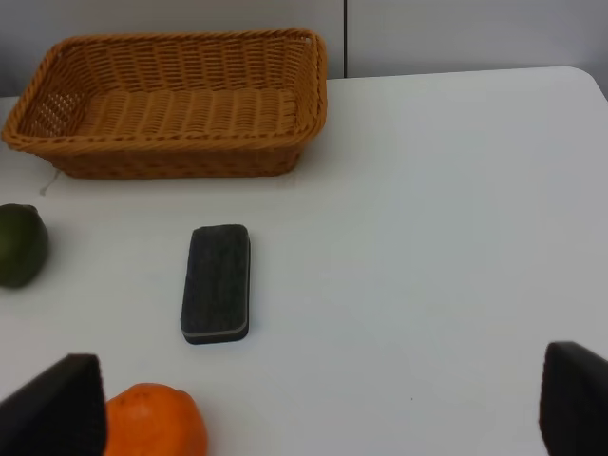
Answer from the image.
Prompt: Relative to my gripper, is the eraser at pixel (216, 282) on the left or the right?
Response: left

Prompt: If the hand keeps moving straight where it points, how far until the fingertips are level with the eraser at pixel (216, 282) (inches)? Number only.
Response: 11.9

